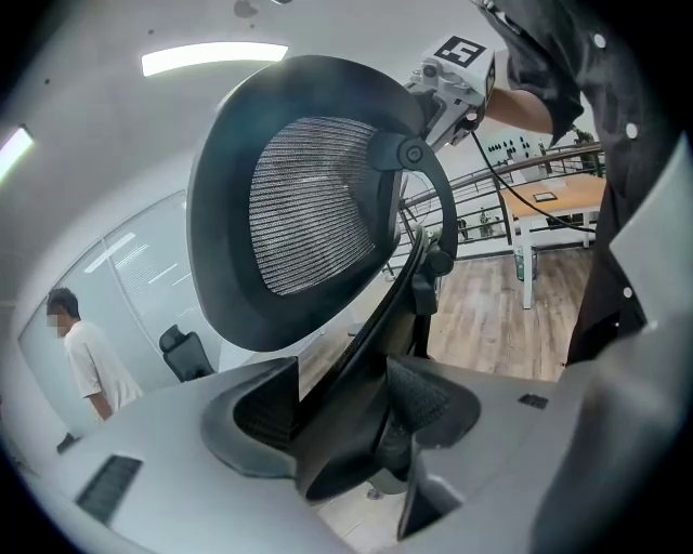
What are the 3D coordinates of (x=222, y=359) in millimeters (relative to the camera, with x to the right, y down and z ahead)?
(-824, 553, 873)

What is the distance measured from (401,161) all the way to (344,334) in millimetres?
1839

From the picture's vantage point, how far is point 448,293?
1.471 metres

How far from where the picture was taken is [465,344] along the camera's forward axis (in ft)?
3.084

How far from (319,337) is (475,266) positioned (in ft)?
6.802

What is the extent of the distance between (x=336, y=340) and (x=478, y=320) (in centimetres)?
141.2

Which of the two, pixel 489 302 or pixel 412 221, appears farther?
pixel 412 221

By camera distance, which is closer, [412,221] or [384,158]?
[384,158]

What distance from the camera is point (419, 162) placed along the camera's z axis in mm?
153

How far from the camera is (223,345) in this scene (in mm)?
1172

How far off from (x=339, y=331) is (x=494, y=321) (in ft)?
5.133

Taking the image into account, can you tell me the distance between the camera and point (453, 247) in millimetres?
168

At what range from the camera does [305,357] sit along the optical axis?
175.6cm

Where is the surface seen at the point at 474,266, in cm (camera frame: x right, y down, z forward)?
(148.3, -12.4, 159.0)

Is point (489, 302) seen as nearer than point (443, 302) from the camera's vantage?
Yes

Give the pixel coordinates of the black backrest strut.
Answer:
(401, 291)

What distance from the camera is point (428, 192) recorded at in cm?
164.6

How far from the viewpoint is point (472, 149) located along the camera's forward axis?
3.942 meters
